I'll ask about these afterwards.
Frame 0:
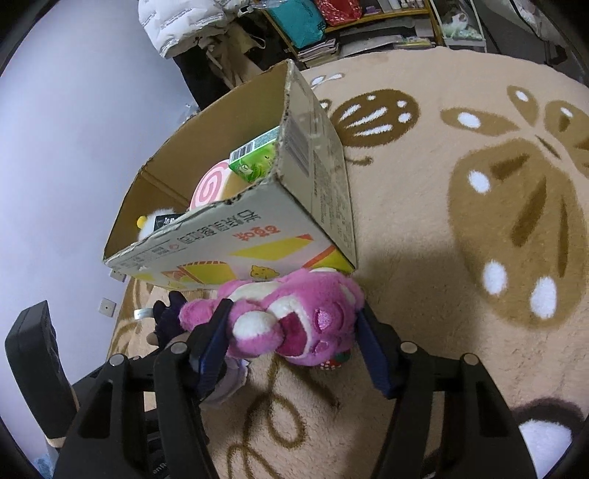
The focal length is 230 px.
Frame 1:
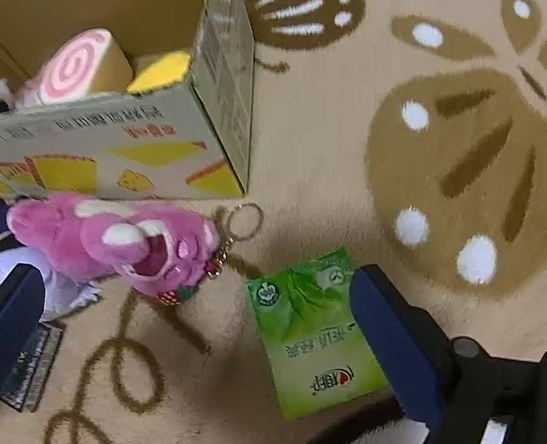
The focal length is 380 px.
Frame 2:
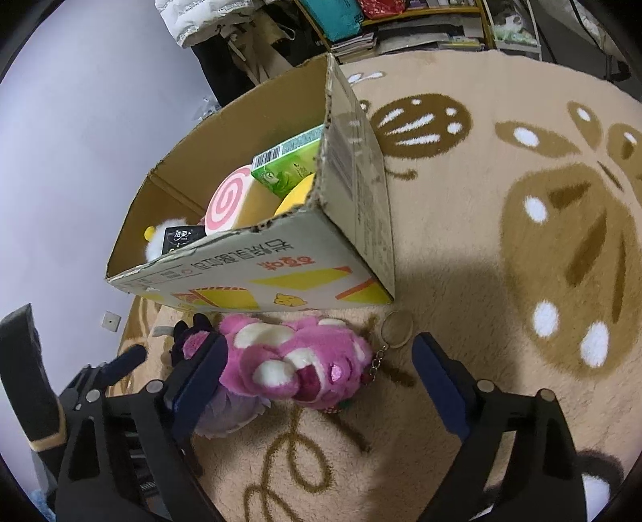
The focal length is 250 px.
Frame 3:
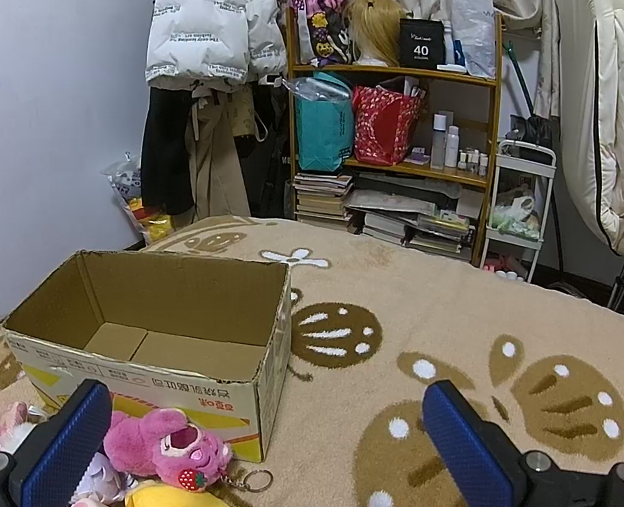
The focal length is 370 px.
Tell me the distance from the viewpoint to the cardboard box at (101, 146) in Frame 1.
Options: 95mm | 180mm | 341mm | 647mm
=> 180mm
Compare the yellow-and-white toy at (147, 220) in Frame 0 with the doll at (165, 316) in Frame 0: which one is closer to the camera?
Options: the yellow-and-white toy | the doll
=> the doll
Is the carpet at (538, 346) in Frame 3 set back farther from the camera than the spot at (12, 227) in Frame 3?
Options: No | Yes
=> No
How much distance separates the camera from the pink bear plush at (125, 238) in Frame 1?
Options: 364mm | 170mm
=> 170mm
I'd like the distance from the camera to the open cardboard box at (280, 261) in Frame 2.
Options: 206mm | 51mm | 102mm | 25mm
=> 102mm
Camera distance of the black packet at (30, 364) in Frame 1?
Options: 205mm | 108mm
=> 205mm
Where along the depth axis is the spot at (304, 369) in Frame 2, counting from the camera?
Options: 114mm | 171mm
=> 114mm
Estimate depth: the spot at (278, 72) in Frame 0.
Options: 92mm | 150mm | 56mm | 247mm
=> 150mm
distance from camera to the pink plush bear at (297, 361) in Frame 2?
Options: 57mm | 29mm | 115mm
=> 115mm
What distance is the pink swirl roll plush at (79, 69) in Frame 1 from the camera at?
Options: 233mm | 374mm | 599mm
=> 233mm
